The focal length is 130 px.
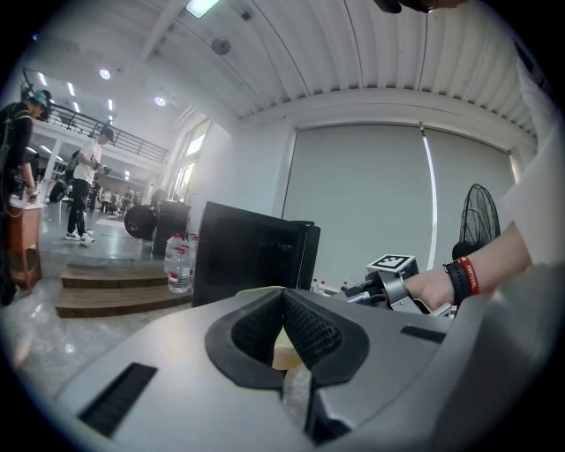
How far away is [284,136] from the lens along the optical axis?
190.2 centimetres

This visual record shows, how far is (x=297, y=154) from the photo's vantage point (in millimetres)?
2006

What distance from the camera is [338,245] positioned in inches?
60.17

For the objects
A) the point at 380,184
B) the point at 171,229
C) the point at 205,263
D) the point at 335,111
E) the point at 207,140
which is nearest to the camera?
the point at 205,263

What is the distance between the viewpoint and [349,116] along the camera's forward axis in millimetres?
1596

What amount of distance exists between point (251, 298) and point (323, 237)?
5.368ft

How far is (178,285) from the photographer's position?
127.1cm

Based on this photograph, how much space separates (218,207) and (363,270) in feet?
5.20

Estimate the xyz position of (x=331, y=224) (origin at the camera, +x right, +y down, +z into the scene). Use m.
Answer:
(0.614, -0.007, 1.610)

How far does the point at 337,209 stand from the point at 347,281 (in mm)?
878

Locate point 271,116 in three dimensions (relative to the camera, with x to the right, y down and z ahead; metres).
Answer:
(-0.202, -1.999, 2.053)

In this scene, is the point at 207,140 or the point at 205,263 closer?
the point at 205,263

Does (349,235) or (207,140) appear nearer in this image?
(349,235)

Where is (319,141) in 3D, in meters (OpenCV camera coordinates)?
(0.582, -1.329, 1.874)

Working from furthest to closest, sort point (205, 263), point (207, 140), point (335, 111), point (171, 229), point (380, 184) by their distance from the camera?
1. point (207, 140)
2. point (171, 229)
3. point (335, 111)
4. point (380, 184)
5. point (205, 263)

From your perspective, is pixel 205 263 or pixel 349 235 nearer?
pixel 205 263

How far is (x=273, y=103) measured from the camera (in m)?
1.95

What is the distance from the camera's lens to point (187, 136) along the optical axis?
3.75m

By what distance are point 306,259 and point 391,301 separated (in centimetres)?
42.7

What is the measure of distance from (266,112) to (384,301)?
117.07 inches

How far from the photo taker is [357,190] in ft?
4.98

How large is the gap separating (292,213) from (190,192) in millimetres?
2798

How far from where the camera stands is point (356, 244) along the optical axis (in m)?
1.44
